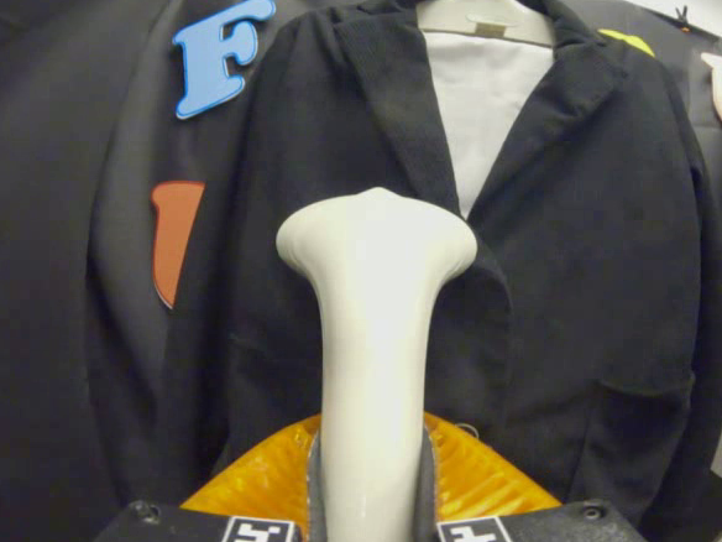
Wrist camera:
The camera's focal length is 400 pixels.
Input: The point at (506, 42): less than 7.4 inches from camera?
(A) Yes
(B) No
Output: (B) No
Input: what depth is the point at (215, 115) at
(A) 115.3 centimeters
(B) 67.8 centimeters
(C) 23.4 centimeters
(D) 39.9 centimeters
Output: (B) 67.8 centimeters
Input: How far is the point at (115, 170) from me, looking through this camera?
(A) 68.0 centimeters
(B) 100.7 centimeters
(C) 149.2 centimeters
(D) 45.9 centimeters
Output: (A) 68.0 centimeters
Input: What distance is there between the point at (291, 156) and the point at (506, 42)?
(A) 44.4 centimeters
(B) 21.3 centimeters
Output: (B) 21.3 centimeters
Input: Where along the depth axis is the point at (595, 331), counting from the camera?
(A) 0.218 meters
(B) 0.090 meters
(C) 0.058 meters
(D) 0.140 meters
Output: (A) 0.218 meters
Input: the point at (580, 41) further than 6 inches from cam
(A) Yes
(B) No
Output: (A) Yes
